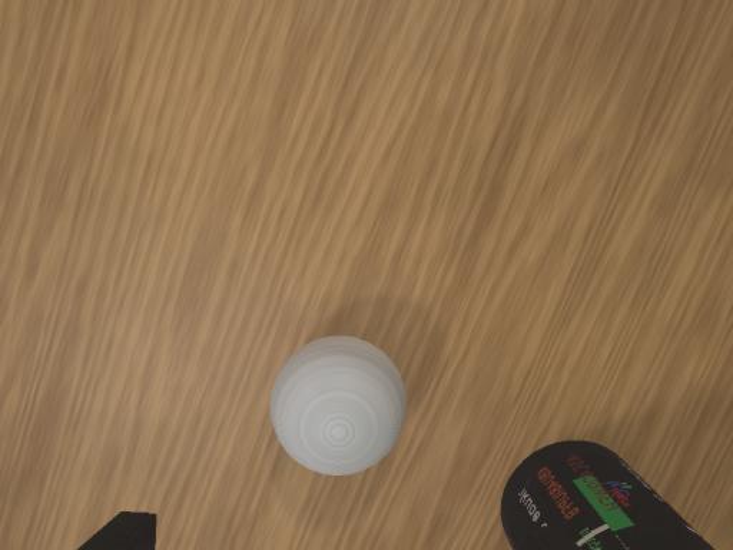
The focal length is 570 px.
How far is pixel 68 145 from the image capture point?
0.807ft

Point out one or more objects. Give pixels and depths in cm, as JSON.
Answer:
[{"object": "ball", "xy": [338, 406], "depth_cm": 21.2}]

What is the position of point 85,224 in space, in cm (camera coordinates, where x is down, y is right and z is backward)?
(-2.2, -12.3, -25.1)

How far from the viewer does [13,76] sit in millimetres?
240

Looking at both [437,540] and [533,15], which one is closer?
[533,15]

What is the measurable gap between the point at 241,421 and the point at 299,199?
0.107 m

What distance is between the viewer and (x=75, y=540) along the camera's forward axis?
0.275m

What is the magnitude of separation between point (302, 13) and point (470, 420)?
0.649 feet

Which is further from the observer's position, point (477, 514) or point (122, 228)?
point (477, 514)

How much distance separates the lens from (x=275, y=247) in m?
0.257

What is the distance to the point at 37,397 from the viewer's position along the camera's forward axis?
10.35 inches

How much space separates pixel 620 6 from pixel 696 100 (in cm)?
5.4

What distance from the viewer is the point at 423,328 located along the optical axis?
0.874ft

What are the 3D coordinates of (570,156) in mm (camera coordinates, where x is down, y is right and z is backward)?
(-53, 91, -257)

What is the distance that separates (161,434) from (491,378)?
0.157 metres

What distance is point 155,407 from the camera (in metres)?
0.266

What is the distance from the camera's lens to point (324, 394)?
214 mm
